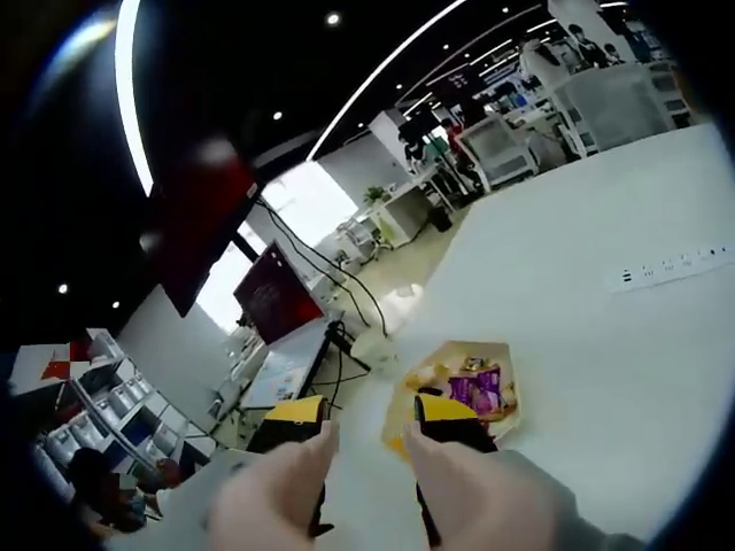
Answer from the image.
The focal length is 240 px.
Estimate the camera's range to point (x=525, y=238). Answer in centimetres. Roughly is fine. 47 centimetres
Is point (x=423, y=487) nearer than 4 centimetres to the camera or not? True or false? False
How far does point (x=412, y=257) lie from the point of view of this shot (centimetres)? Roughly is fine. 329 centimetres
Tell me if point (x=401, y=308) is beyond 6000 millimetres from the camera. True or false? False
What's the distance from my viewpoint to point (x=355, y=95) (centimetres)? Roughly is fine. 318 centimetres
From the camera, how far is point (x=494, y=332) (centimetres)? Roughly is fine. 36 centimetres
